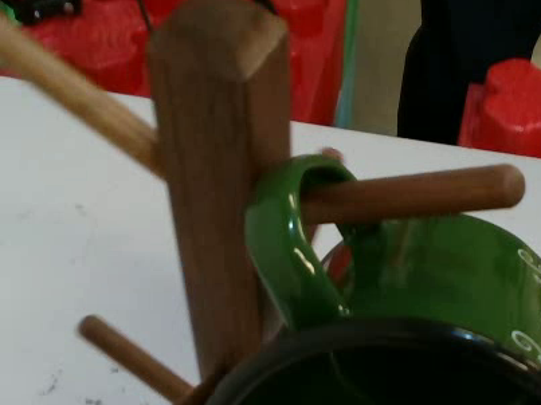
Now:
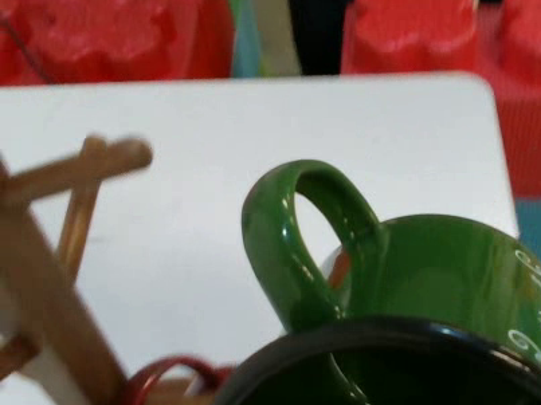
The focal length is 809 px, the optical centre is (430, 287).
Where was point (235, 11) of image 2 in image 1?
[344, 72]
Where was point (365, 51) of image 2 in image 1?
[492, 129]
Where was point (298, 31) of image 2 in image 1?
[408, 101]
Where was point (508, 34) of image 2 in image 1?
out of view
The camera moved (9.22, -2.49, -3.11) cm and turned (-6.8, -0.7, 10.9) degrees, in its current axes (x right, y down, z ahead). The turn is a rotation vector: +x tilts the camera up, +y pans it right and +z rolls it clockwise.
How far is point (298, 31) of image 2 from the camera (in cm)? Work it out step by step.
Same point in image 1: (408, 101)
Lens distortion: small
Without the rotation = (408, 101) rotated by (6.8, 0.7, -10.9) degrees = (372, 4)
Parallax in x = 372 - 298 = 74 px
Pixels from centre = 372 - 430 = -58 px
Depth = (focal length * move right - pixels from centre * move ahead) / parallax = (809 * 9.22 - (-58) * (-3.11)) / 74 = (7458.98 - 180.38) / 74 = 7278.6 / 74 = 98.4 cm
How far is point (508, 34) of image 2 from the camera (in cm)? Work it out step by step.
Same point in image 1: out of view, so can't triangulate
Depth by eye: about 79.5 cm
